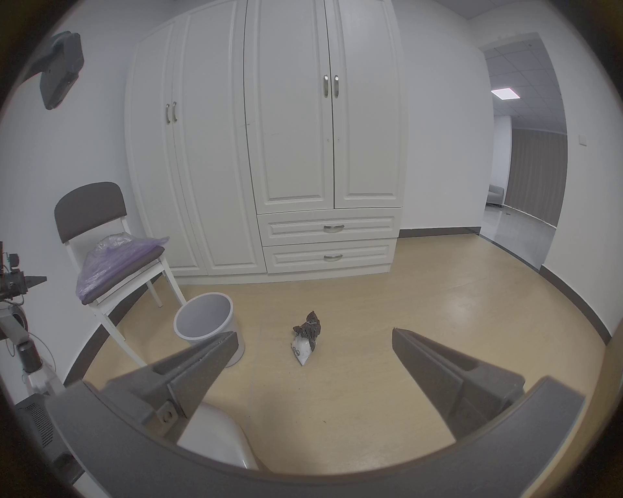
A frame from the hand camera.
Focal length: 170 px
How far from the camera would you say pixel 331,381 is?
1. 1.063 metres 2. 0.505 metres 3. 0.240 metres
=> 2.
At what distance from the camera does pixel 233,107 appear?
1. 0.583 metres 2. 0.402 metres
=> 1.
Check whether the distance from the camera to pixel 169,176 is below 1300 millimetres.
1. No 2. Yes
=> 2.
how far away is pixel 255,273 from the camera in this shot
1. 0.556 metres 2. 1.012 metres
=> 2.
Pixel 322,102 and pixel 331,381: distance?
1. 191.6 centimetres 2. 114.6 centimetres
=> 2.
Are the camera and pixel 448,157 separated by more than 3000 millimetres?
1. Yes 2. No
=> 2.
